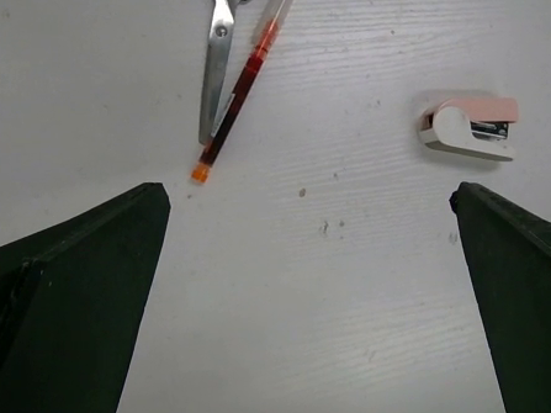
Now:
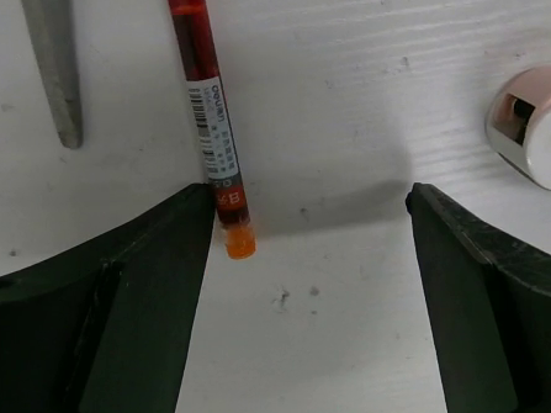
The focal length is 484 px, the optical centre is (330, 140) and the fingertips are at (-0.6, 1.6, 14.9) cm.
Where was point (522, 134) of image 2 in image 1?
[431, 123]
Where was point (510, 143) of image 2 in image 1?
[427, 130]
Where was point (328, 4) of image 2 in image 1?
[342, 76]
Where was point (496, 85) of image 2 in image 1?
[419, 113]
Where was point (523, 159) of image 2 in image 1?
[433, 132]
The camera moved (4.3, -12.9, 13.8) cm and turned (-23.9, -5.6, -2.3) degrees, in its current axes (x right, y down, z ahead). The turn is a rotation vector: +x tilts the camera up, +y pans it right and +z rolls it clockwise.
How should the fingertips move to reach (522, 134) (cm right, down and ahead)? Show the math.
Match in image 1: (431, 123)
Lens distortion: small
With the camera's turn undone = (431, 123) rotated by (23.9, 5.6, 2.3) degrees = (502, -93)
Disparity in y = -93 − 134 = -227 px
Pixels from centre = -93 − 140 = -233 px
Depth = (focal length × move down − pixels from centre × move ahead) ÷ disparity = (484 × (-12.9) − (-233) × 13.8) ÷ (-227) = (-6243.6 − (-3215.4)) ÷ (-227) = -3028.2 ÷ (-227) = 13.3 cm
Right of the camera = (x − centre x) × depth ÷ focal length = (522 − 330) × 13.3 ÷ 484 = 5.3 cm
Down from the camera = (y − centre y) × depth ÷ focal length = (134 − 140) × 13.3 ÷ 484 = -0.2 cm
Offset = (right, down, depth) − fingertips = (5.3, -0.2, 13.3) − (-0.6, 1.6, 14.9) = (5.9, -1.8, -1.6) cm
Would closing now pinch that exact spot? no
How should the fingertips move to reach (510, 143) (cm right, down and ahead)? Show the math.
Match in image 1: (427, 130)
Lens distortion: small
With the camera's turn undone = (427, 130) rotated by (23.9, 5.6, 2.3) degrees = (496, -84)
Disparity in y = -84 − 143 = -227 px
Pixels from centre = -84 − 140 = -224 px
Depth = (focal length × move down − pixels from centre × move ahead) ÷ disparity = (484 × (-12.9) − (-224) × 13.8) ÷ (-227) = (-6243.6 − (-3091.2)) ÷ (-227) = -3152.4 ÷ (-227) = 13.9 cm
Right of the camera = (x − centre x) × depth ÷ focal length = (510 − 330) × 13.9 ÷ 484 = 5.2 cm
Down from the camera = (y − centre y) × depth ÷ focal length = (143 − 140) × 13.9 ÷ 484 = 0.1 cm
Offset = (right, down, depth) − fingertips = (5.2, 0.1, 13.9) − (-0.6, 1.6, 14.9) = (5.8, -1.5, -1.0) cm
Would closing now pinch that exact spot? no
